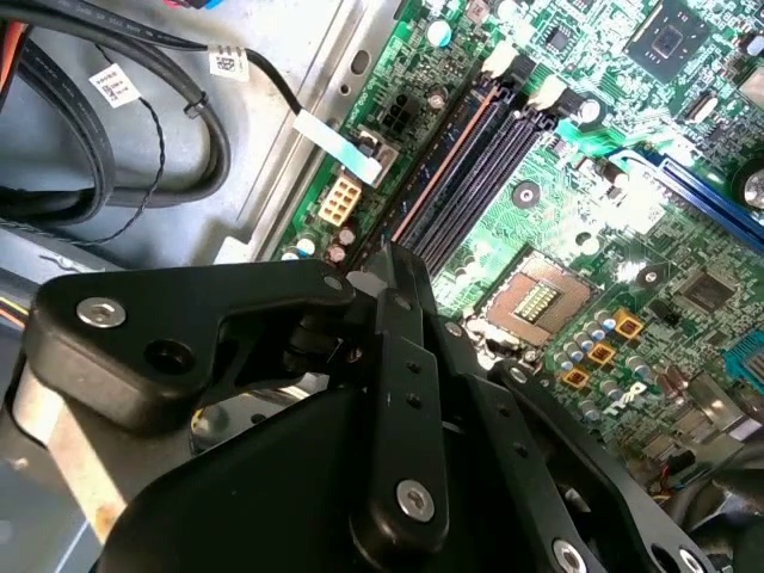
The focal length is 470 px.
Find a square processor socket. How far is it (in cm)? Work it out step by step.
Pixel: (531, 305)
Endpoints: (513, 334), (561, 267)
Size in pixels = √((561 - 513)² + (334 - 267)²) = 82 px
True size ≈ 4.0 cm
Distance from the camera = focal length · true size / size in pixels = 470 · 4.0 / 82 = 22.9 cm
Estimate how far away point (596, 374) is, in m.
0.25
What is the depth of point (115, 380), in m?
0.06
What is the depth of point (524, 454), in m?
0.08
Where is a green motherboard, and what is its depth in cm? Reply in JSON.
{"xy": [592, 273], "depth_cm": 21.7}
